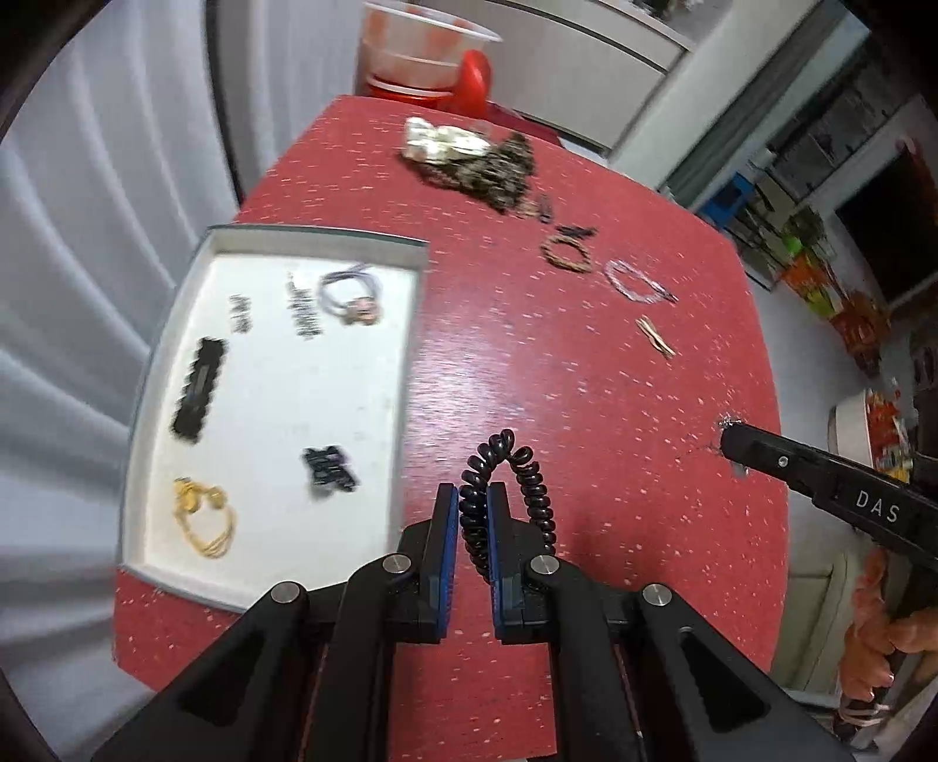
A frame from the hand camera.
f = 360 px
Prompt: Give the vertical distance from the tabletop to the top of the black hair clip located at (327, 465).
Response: Roughly 1.7 centimetres

